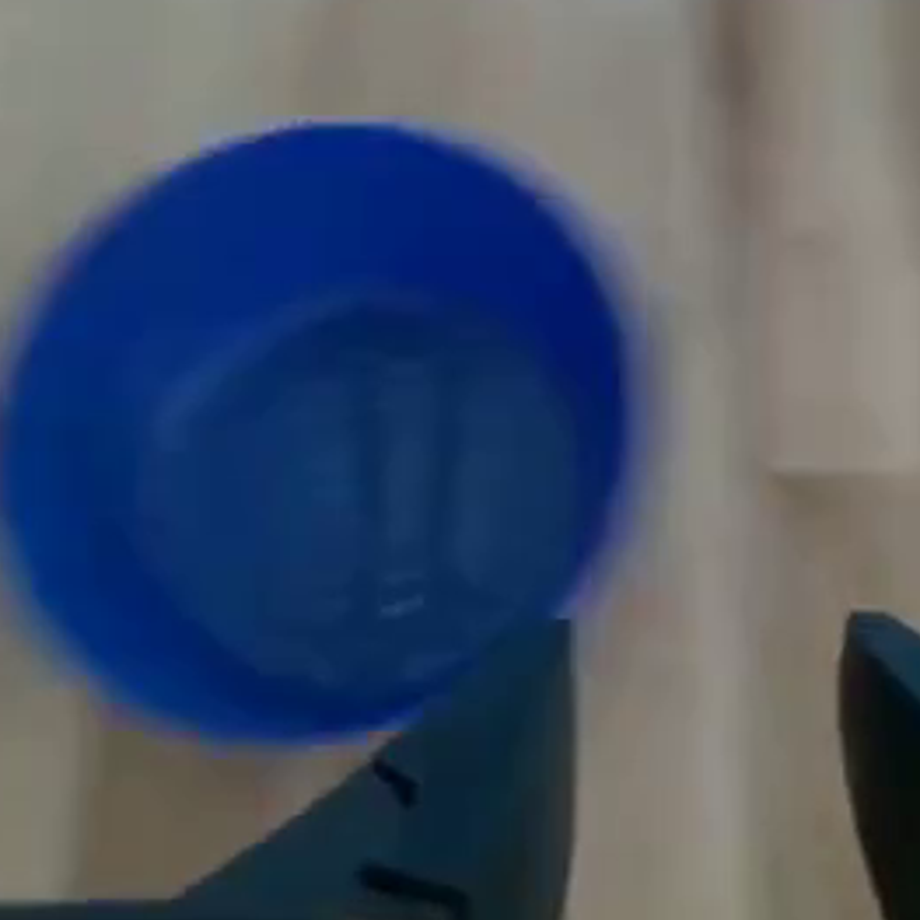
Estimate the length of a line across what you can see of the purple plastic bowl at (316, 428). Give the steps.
Real size ≈ 11.7 cm
Edge pixels: (37, 612), (584, 247)
Apparent size = sqrt((584 - 37)^2 + (612 - 247)^2) = 658 px
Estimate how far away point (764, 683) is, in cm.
22.3
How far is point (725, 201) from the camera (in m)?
0.26
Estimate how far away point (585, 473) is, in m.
0.24
